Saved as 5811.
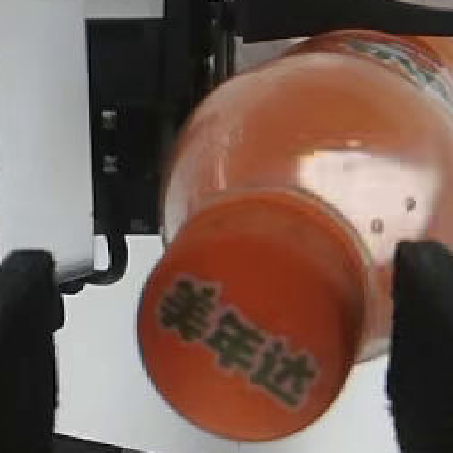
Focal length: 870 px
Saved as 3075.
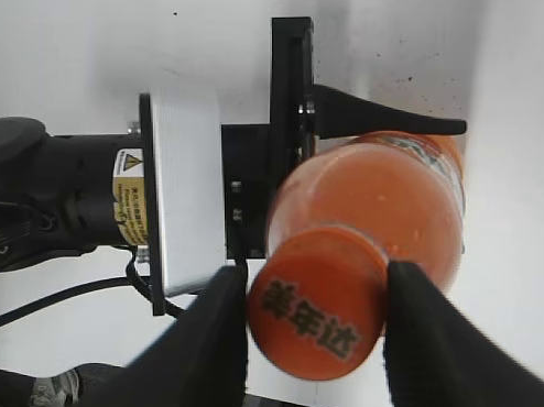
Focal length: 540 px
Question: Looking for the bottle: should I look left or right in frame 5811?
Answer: right

